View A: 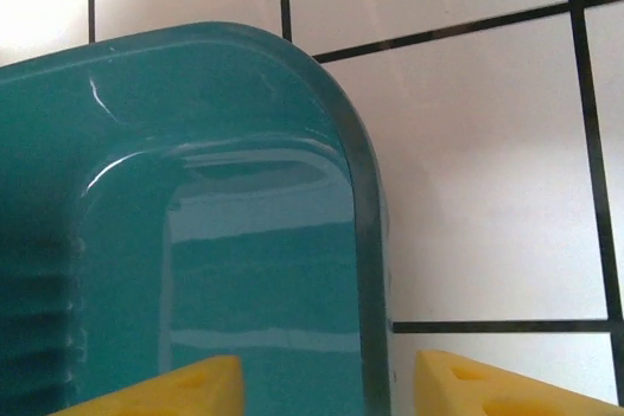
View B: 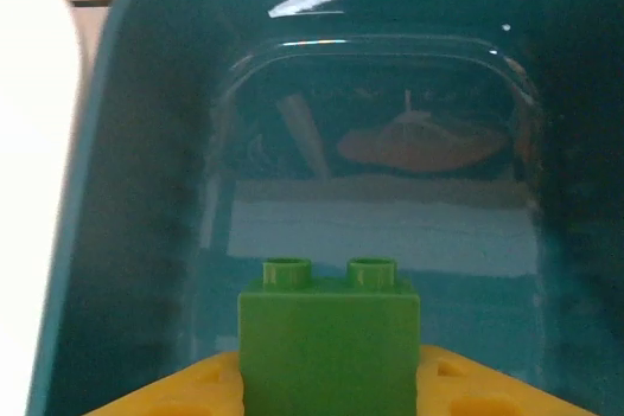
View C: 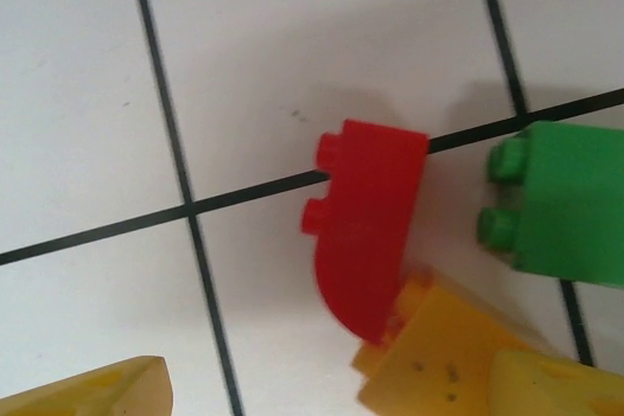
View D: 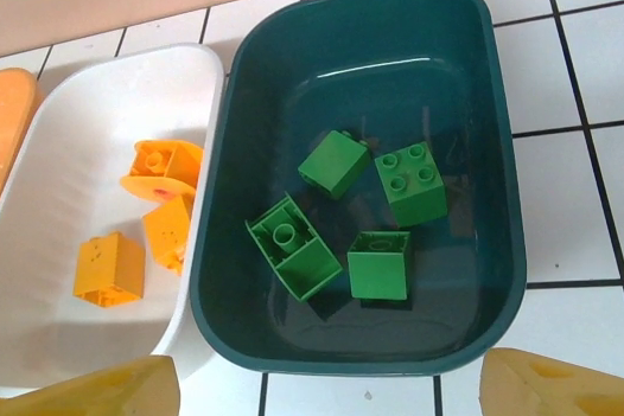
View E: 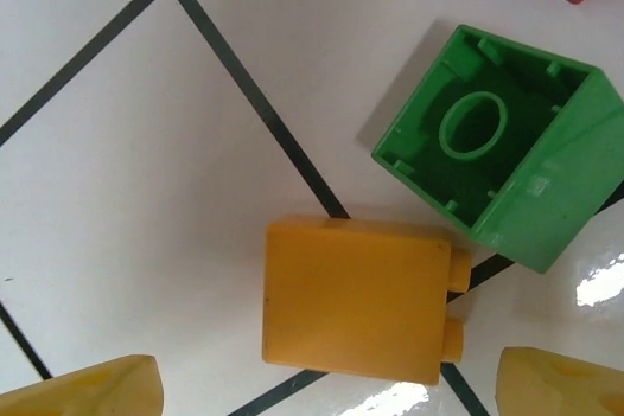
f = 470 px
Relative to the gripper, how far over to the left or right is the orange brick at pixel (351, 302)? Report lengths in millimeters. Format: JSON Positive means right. {"right_mm": 5}
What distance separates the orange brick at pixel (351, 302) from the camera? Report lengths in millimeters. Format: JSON {"value_mm": 98}
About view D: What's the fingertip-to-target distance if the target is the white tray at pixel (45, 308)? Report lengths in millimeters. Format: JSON {"value_mm": 315}
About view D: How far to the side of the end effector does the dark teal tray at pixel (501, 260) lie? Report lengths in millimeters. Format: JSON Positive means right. {"right_mm": 88}
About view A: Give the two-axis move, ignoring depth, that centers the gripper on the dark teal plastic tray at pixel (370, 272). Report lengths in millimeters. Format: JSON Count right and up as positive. {"right_mm": 9, "up_mm": 17}
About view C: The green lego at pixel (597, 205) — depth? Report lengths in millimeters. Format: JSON {"value_mm": 93}
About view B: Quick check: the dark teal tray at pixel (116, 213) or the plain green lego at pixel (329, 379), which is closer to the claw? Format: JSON {"value": "plain green lego"}
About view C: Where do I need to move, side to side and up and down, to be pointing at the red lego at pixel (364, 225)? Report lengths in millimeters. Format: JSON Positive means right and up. {"right_mm": 8, "up_mm": 22}
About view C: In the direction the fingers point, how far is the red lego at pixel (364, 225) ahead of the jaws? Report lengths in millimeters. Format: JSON {"value_mm": 22}
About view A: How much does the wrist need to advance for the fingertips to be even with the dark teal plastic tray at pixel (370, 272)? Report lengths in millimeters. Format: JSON {"value_mm": 12}
